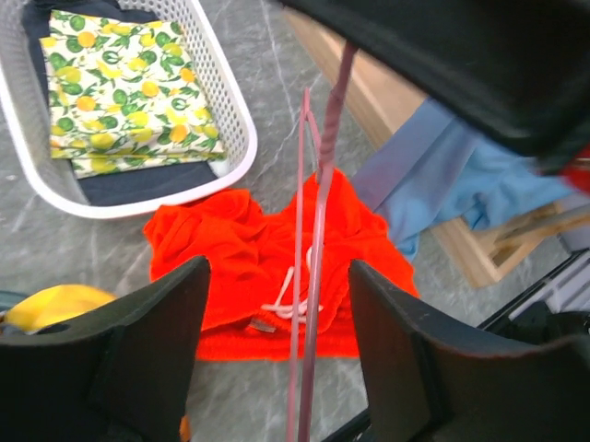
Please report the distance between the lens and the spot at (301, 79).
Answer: 599 mm
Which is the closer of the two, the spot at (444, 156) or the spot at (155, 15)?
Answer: the spot at (444, 156)
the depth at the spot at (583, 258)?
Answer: 670 mm
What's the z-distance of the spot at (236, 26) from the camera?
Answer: 594 mm
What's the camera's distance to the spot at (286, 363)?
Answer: 438 mm
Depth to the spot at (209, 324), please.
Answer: 332 mm
